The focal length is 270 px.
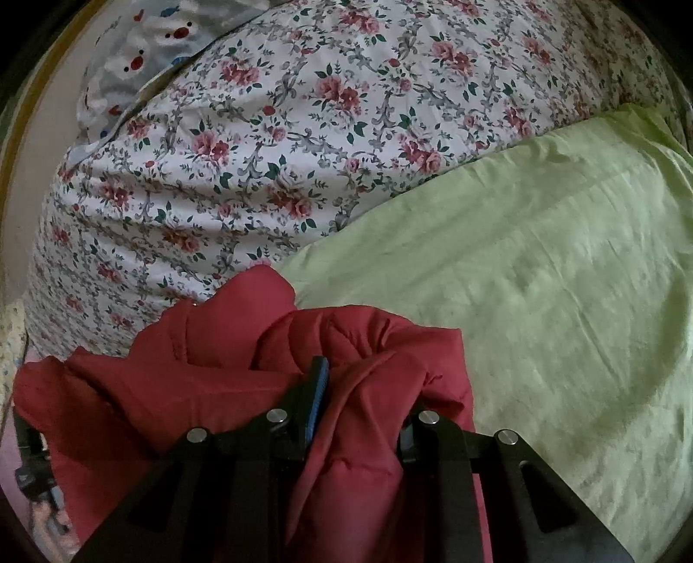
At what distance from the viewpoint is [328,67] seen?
20.2 cm

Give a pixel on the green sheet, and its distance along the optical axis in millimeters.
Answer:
(542, 282), 154 millimeters

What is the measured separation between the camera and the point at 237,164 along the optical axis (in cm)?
23.0

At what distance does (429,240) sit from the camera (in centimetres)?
22.6

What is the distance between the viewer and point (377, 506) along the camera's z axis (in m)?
0.06

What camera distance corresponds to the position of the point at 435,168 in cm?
25.2

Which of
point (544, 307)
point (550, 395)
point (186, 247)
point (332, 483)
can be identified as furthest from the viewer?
point (186, 247)

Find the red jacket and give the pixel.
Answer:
(208, 347)

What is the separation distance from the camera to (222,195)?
24.5cm

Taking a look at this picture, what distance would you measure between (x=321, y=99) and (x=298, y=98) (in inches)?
0.95

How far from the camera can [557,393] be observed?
0.11m

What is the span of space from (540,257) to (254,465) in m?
0.21

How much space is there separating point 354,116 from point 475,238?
0.569 ft

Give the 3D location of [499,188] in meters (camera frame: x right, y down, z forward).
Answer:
(0.147, -0.108, 0.220)

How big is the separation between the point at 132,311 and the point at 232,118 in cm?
32.2

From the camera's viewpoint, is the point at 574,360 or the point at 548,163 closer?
the point at 574,360

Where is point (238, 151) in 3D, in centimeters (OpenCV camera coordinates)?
(-11.7, -15.0, 22.9)

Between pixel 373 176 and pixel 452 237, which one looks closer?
pixel 452 237

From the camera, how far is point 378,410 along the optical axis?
0.275ft
